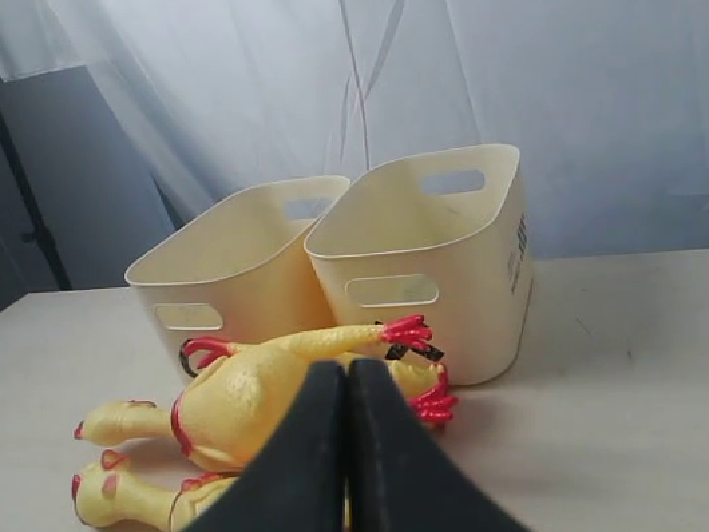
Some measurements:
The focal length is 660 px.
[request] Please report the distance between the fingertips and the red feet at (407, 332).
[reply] 34.0 cm.
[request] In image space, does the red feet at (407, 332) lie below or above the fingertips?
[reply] Above.
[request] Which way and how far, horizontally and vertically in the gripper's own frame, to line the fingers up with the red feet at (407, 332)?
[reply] 4.4 cm to the right, then 15.1 cm down.
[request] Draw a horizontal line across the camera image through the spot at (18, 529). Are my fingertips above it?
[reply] Yes.
